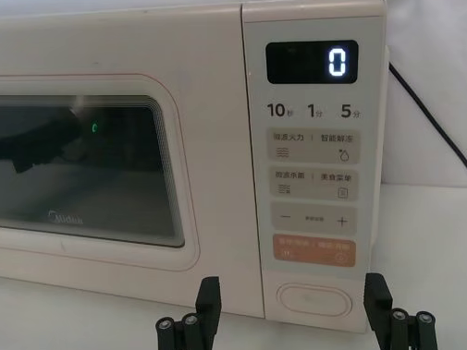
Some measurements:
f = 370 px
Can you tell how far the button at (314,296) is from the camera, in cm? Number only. 27.7
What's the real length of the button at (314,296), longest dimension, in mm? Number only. 57
